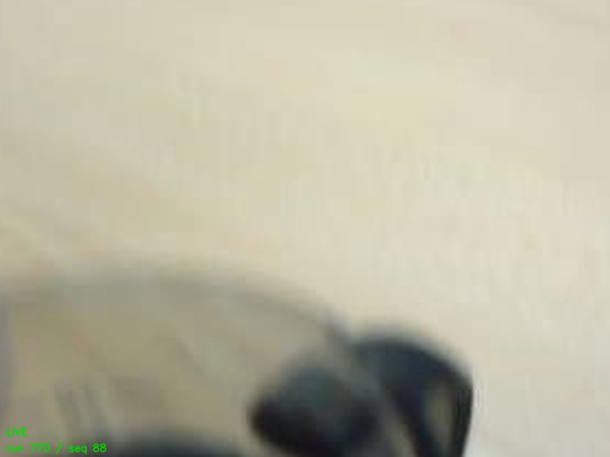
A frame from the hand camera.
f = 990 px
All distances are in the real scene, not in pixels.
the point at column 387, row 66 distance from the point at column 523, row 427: 11.5 cm.
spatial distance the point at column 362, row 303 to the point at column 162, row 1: 14.4 cm.
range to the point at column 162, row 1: 28.4 cm.
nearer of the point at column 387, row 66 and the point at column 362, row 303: The point at column 362, row 303.
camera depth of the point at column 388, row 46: 24.8 cm.
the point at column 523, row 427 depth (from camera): 14.9 cm.
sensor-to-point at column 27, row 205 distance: 20.9 cm.
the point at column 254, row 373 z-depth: 16.6 cm.
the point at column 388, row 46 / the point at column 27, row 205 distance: 9.8 cm.
